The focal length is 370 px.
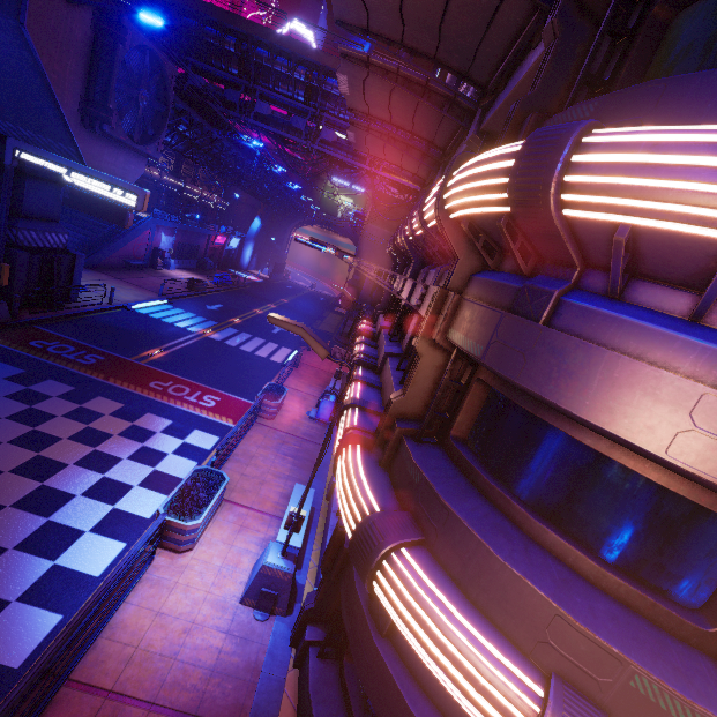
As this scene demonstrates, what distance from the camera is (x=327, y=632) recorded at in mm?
7189

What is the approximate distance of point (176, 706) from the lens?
6.03 m

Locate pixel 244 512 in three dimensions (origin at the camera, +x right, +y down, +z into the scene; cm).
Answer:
(-326, 439, 1055)

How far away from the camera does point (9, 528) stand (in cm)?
799

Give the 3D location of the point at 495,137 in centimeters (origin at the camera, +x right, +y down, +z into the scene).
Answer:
(345, -553, 929)

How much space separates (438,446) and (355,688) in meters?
4.52

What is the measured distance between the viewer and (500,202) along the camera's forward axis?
406 centimetres

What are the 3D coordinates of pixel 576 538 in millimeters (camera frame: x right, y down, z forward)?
(2369, 1955, 3973)

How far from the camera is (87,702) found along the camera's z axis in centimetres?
570

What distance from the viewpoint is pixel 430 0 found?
7162 millimetres

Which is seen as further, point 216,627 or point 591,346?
point 216,627

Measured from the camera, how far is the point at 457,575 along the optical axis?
4.15m

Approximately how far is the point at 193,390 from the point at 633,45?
17.0 metres

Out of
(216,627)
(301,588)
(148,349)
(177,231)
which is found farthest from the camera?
(177,231)

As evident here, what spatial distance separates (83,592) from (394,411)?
718 cm

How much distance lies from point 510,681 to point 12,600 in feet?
28.1

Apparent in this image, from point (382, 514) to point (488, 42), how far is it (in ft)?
30.1

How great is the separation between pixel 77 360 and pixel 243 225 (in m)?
51.6

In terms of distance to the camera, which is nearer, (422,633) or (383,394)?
(422,633)

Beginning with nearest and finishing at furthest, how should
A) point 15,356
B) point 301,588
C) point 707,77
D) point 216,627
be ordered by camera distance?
point 707,77
point 216,627
point 301,588
point 15,356

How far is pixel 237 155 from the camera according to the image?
30.4 meters

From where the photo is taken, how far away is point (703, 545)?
3.42 meters

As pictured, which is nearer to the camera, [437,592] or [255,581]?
[437,592]
